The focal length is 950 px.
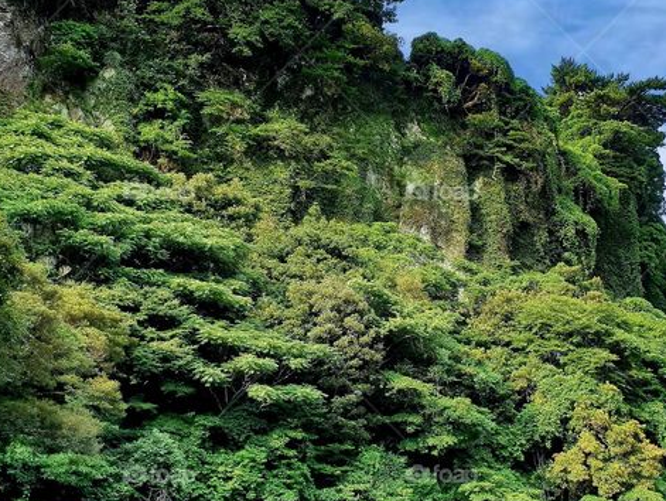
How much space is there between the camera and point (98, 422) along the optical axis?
75.5 feet

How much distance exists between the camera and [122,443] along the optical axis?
27272 mm

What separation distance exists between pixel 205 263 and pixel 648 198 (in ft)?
127

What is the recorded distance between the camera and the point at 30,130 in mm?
35200

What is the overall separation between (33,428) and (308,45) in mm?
30022

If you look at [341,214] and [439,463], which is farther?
[341,214]

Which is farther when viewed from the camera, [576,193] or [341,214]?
[576,193]

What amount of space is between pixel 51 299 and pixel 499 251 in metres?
28.5

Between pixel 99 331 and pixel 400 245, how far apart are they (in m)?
19.0

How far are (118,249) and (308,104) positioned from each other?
1883 cm

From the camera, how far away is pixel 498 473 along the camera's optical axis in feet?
106

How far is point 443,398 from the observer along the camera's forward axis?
3191cm

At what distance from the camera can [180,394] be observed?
1165 inches

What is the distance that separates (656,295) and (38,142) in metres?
40.3

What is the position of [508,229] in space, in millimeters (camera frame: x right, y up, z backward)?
(8994, 1046, -48113)

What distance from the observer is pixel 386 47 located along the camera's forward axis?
47.1 meters

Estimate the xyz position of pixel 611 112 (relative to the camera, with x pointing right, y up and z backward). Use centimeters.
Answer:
(1865, 923, -6255)

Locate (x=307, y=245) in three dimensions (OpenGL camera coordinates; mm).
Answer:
(-888, 169, -34852)

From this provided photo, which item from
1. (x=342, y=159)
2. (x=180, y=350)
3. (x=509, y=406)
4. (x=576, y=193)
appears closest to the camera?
(x=180, y=350)

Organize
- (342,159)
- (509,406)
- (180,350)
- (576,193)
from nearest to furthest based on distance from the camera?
(180,350)
(509,406)
(342,159)
(576,193)

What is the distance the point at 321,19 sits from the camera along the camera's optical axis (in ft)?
153

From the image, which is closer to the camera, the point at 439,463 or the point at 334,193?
the point at 439,463

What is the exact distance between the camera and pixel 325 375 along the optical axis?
100 ft
